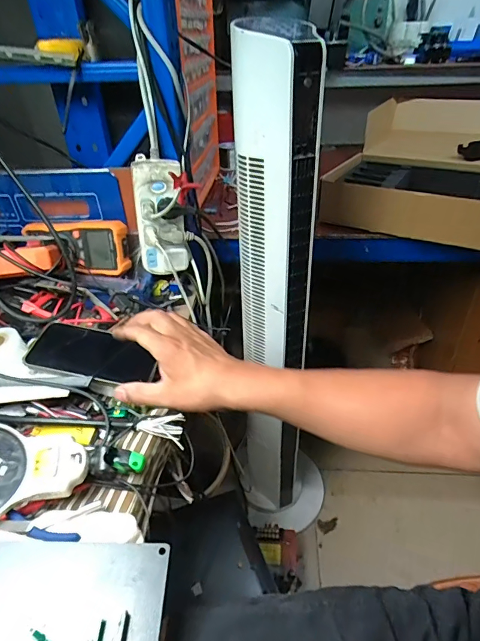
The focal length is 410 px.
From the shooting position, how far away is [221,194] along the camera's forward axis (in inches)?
37.36

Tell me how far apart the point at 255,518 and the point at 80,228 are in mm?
829

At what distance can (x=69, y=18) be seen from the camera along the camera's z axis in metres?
0.58

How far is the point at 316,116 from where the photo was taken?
20.02 inches

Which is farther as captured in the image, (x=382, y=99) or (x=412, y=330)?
(x=412, y=330)

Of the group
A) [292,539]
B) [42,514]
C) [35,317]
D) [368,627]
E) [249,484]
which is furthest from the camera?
[249,484]

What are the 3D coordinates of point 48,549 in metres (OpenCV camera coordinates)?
(-0.169, 0.201, 0.360)

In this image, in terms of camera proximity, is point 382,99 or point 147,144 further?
point 382,99

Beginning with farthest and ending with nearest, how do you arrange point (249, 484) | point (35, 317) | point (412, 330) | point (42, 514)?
point (412, 330) → point (249, 484) → point (35, 317) → point (42, 514)

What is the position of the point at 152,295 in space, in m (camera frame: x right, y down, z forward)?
(-0.153, -0.044, 0.723)

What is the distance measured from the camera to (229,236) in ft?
2.59

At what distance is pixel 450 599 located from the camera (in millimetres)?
395

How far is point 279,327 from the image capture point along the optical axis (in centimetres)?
71.8

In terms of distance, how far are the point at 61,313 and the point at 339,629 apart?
482 mm

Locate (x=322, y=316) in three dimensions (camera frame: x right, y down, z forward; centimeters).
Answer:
(29.4, -1.4, 146.6)

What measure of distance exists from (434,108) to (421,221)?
0.58 metres

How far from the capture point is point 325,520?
1.07 metres

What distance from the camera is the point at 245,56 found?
502 mm

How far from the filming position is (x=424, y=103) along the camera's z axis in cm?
110.2

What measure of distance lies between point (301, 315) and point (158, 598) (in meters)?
0.48

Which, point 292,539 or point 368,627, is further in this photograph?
point 292,539

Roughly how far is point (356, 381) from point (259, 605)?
0.23 metres

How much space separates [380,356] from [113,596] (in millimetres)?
1336
